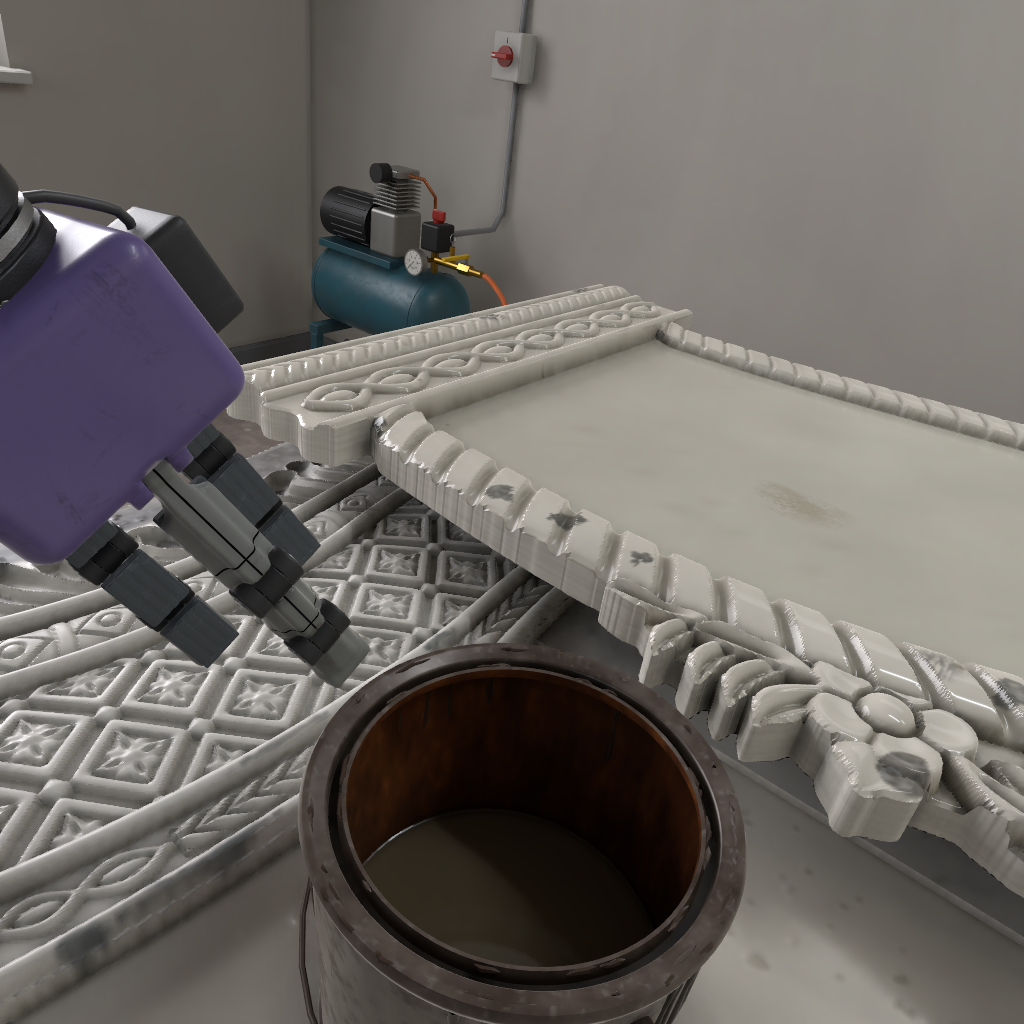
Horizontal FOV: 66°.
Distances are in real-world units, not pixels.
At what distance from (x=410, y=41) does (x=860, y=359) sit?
1671mm

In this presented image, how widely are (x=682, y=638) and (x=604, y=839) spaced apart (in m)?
0.143

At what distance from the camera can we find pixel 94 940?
1.396 ft

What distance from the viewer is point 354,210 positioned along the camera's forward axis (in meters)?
2.313

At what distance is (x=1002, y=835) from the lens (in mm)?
437

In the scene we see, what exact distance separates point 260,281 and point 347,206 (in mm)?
747

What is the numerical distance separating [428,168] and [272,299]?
838 millimetres

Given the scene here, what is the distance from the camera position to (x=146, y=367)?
21.0 centimetres

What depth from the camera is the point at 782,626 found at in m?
0.563

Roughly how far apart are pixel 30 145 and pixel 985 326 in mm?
2490

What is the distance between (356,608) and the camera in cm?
67.8

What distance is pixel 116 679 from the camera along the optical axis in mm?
578

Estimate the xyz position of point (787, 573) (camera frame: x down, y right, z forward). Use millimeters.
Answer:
(52, 231, 660)

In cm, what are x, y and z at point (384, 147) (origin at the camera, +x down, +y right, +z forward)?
(-122.3, -42.8, 264.2)

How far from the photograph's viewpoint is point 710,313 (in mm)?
2110

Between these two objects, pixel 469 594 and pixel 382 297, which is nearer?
pixel 469 594

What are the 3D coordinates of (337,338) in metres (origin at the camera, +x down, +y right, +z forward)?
(-0.689, -0.693, 3.126)

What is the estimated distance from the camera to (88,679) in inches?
22.68

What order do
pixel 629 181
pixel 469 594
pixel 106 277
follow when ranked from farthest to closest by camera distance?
pixel 629 181
pixel 469 594
pixel 106 277

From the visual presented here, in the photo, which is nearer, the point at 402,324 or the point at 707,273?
the point at 707,273

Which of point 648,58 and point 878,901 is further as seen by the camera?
point 648,58

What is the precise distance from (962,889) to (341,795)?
0.446m

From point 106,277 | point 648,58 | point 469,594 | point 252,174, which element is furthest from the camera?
point 252,174
